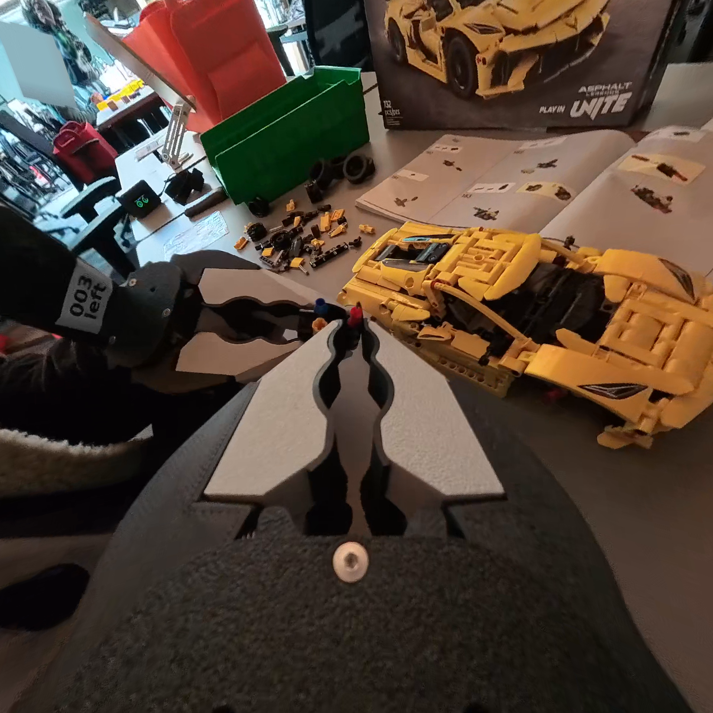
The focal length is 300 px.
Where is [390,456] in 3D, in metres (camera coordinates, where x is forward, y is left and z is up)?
(0.072, -0.008, -0.024)

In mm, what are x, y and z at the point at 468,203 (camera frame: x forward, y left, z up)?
(352, -132, 180)

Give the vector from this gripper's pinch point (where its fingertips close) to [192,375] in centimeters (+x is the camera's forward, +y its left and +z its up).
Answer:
(1.7, 9.2, -2.6)

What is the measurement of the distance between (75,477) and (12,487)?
1.30 inches

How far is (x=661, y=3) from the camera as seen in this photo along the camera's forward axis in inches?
10.79

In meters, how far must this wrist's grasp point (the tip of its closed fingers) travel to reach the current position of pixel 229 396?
0.183

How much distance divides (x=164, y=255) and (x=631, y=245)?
68.7 centimetres

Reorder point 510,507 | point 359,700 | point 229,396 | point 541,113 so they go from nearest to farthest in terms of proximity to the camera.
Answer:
point 359,700 → point 510,507 → point 229,396 → point 541,113

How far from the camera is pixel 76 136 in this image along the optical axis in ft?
7.177

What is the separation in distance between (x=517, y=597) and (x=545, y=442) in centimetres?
18.1

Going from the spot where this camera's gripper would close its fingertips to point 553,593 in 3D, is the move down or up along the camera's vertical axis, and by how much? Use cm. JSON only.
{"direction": "down", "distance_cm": 5.2}

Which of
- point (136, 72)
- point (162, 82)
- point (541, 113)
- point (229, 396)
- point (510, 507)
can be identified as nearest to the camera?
point (510, 507)

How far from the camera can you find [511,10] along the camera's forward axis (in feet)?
1.127

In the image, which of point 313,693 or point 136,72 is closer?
point 313,693

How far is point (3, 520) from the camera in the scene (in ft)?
0.606

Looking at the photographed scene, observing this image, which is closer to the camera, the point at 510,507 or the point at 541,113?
the point at 510,507

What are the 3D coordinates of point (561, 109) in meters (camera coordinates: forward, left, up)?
(0.371, -0.255, 0.307)

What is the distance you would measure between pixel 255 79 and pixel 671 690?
4.094 feet

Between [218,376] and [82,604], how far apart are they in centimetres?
12.4

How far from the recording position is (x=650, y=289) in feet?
0.617

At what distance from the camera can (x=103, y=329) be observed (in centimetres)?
19.1

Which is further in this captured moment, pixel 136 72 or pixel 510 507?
pixel 136 72

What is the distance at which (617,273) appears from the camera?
7.74 inches

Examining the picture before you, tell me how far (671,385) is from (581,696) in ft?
0.614

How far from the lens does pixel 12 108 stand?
2.996 meters

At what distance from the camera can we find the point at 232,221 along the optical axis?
56.5 cm

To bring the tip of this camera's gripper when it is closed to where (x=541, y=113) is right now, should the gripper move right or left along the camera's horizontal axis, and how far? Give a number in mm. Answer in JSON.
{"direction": "right", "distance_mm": 241}
